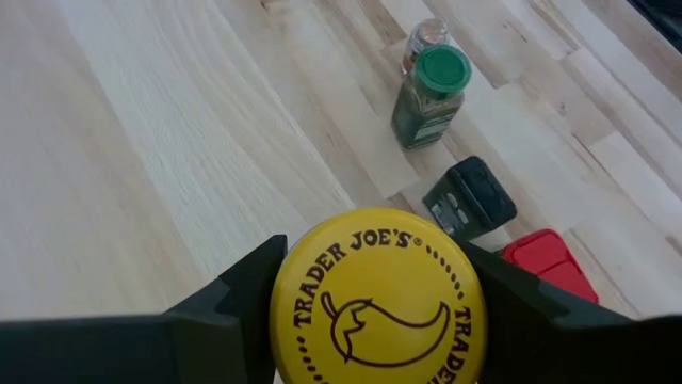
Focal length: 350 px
The estimated depth of pixel <318, 309> from the camera is 72 millimeters.
In the comparison between pixel <37, 85> and pixel <566, 67>, the closer to the camera is pixel <37, 85>.
Measured from the camera, pixel <113, 67> is 215 millimeters away.
Between pixel <346, 85> and pixel <126, 182>, the object deeper in the scene is pixel <346, 85>.
From the viewpoint of this photo, pixel <270, 181> is 194 millimeters away.
The distance of pixel <566, 67> from pixel <346, 85> is about 261 millimeters.
The 3D distance between pixel <37, 85> and pixel <126, 182> comes to 91 millimeters.
